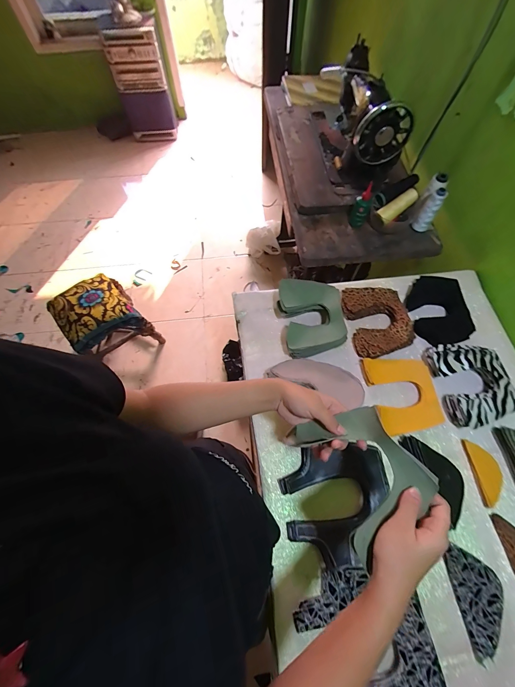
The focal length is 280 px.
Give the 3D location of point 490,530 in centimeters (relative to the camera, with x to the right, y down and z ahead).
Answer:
(40.4, 32.4, 49.4)

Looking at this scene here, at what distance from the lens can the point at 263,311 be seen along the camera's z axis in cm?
68.4

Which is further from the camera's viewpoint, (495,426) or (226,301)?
(226,301)

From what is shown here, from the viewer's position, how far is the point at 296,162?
889mm

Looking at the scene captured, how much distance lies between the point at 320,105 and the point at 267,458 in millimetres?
1216

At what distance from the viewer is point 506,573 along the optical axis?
1.555ft

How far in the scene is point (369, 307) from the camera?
0.658m

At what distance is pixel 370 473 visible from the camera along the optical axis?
1.666 ft

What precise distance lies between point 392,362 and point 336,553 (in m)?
0.368

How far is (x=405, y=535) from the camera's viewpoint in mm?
291

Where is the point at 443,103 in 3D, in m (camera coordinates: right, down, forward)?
(0.505, -0.653, 0.773)

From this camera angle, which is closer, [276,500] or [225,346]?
[276,500]

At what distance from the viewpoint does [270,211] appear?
201.6 centimetres

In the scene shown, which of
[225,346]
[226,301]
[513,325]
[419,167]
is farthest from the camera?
[226,301]

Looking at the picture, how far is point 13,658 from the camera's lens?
114 millimetres

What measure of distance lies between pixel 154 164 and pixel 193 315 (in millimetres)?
1555

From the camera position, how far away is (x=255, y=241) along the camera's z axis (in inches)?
64.34

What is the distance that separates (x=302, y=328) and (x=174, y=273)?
1.297m

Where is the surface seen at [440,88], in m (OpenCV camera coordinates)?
(0.514, -0.715, 0.797)

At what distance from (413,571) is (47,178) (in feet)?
9.789

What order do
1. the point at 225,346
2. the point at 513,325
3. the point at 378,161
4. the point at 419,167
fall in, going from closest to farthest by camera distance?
the point at 513,325
the point at 378,161
the point at 419,167
the point at 225,346

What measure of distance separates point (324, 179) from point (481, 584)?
98.5 centimetres

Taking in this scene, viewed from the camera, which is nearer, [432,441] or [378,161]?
[432,441]
